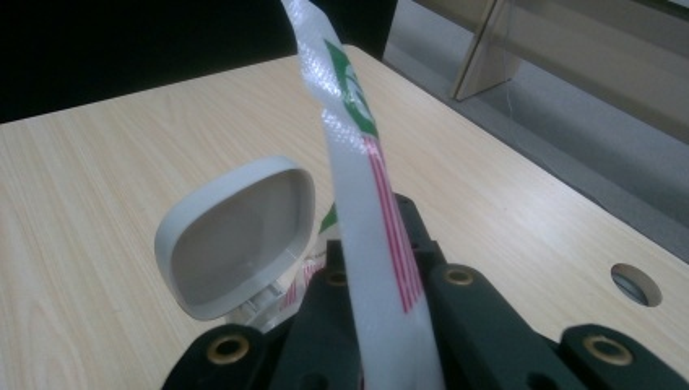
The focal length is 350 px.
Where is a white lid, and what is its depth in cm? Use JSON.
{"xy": [233, 234], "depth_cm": 14.9}
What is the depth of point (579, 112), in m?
2.076
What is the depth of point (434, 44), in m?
2.256
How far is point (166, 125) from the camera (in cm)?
41.5
